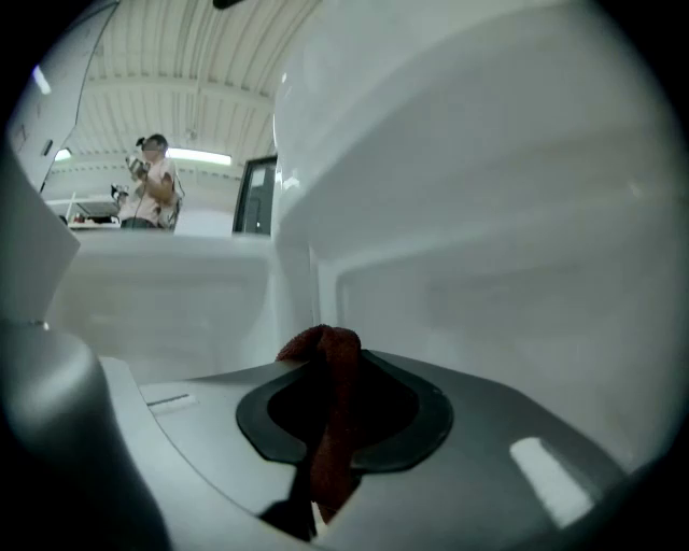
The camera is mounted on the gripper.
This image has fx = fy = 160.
Prompt: Locate the cloth with one point. It may not be in the frame, in which case answer N/A.
Response: (334, 370)

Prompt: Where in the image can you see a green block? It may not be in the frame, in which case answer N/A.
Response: N/A

